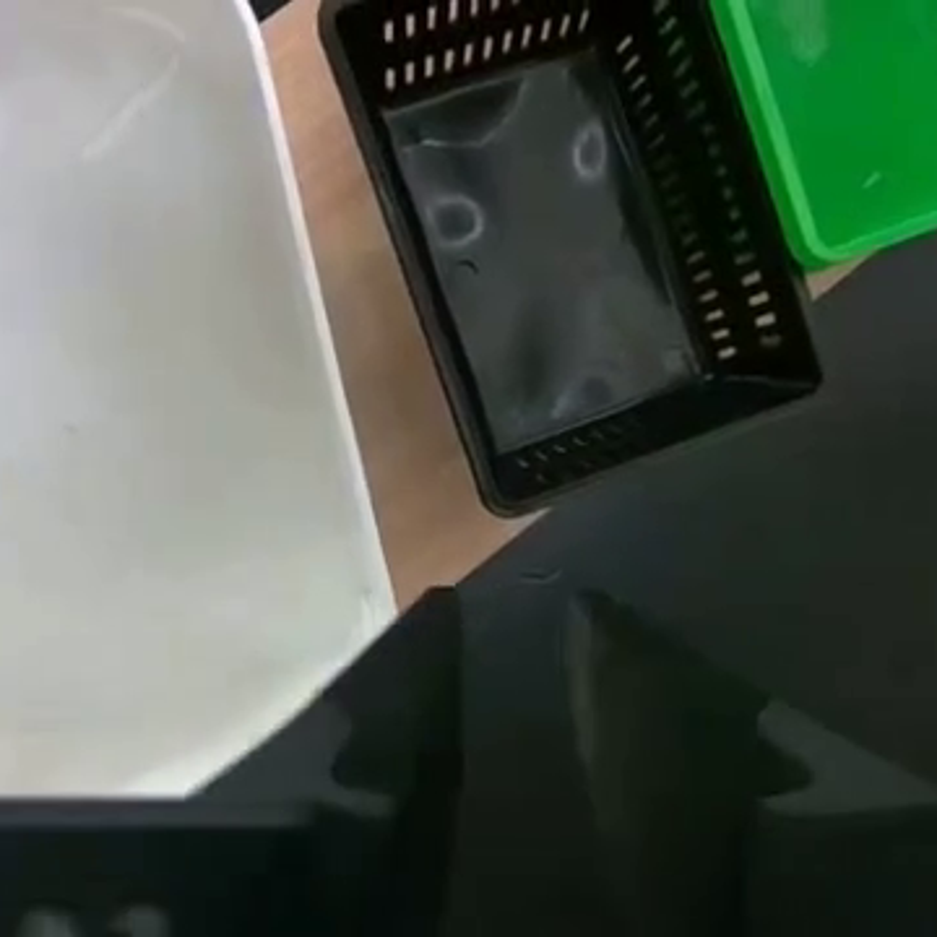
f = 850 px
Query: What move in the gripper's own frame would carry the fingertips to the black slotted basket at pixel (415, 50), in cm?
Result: 2.0 left, 9.3 up and 21.0 forward
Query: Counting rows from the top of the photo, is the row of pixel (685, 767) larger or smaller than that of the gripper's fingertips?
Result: larger
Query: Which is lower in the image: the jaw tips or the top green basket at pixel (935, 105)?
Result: the jaw tips
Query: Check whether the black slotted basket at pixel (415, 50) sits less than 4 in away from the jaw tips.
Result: no
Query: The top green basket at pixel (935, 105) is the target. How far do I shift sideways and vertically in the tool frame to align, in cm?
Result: 15.5 right and 7.7 up
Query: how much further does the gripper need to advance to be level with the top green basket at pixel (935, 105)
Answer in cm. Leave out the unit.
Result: 21.2
